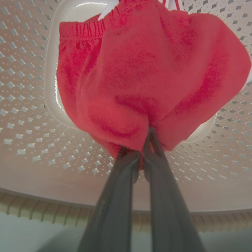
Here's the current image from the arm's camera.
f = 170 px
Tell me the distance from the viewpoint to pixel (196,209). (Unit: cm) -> about 13.0 centimeters
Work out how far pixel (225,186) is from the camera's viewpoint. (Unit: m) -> about 0.163 meters
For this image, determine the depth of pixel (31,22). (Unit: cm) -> about 18.4 centimeters
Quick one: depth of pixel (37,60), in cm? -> about 20.3 centimeters
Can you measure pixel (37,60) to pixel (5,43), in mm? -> about 44 millimeters
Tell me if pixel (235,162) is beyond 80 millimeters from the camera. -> yes
